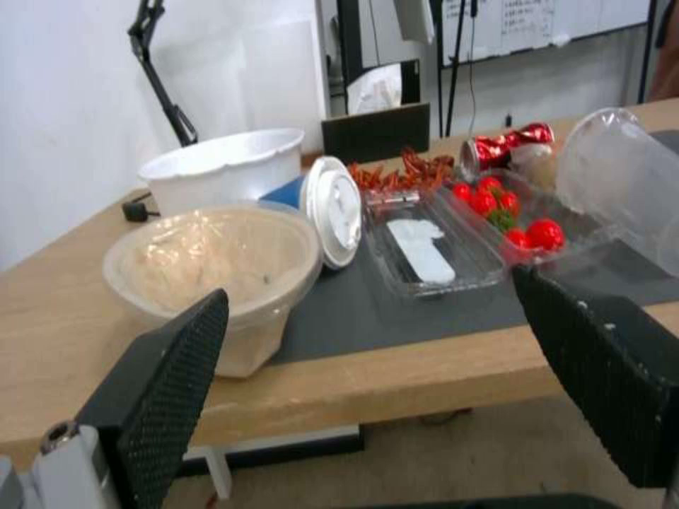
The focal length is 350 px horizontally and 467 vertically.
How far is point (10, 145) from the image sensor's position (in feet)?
2.49

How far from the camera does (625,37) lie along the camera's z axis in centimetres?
261.8

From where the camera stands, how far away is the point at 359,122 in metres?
0.67

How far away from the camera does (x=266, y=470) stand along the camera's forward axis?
1.07 metres

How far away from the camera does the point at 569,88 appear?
8.982 ft

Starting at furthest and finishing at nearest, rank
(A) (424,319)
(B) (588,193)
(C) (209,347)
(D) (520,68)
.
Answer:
1. (D) (520,68)
2. (B) (588,193)
3. (A) (424,319)
4. (C) (209,347)

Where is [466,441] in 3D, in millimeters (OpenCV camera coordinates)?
(373, 418, 1065)

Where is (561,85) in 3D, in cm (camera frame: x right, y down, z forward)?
(171.2, -102.8, 272.9)

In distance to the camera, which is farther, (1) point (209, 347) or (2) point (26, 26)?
(2) point (26, 26)

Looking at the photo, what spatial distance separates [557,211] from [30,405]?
0.46 meters

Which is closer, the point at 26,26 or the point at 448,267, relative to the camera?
the point at 448,267

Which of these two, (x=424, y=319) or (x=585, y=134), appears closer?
(x=424, y=319)

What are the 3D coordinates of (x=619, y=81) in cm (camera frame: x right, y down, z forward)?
(216.5, -105.3, 272.8)

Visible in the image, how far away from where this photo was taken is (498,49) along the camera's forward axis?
2.38 metres

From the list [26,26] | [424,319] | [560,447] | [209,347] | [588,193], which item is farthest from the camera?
[560,447]

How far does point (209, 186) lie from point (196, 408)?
306mm

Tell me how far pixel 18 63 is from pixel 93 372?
2.457ft

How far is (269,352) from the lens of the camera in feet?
0.78

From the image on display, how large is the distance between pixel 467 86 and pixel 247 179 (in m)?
2.73

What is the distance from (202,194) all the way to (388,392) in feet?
0.86

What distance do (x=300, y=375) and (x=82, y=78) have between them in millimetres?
799

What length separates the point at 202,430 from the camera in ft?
0.74

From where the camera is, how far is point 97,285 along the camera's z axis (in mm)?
401
